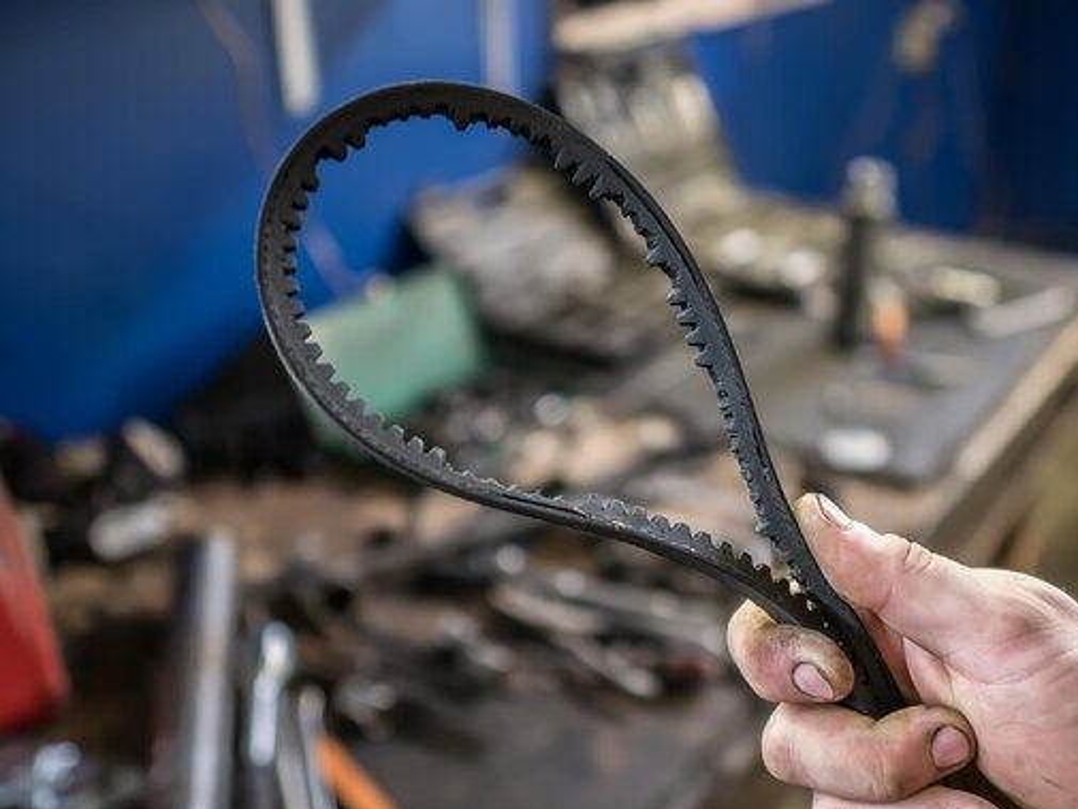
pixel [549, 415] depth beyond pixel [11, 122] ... 0.2 m
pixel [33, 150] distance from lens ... 1.3 m
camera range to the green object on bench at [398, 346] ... 1.5 m
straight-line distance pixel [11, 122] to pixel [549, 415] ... 0.5 m
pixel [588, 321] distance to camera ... 1.6 m
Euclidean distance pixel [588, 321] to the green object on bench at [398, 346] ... 0.2 m
